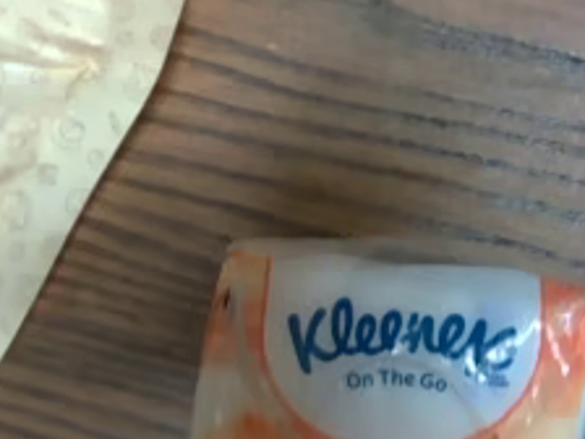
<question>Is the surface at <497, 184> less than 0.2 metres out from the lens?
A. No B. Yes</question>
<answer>B.</answer>
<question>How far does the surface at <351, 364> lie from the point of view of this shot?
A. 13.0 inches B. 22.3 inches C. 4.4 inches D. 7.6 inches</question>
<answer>C.</answer>
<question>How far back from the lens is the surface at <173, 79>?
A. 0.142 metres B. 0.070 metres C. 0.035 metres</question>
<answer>A.</answer>
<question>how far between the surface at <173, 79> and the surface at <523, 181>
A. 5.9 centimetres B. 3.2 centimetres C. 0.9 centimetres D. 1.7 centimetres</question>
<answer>A.</answer>
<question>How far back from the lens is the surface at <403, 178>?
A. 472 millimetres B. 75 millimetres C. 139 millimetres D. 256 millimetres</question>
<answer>C.</answer>
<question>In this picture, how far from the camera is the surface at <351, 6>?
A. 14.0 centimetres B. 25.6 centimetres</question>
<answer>A.</answer>
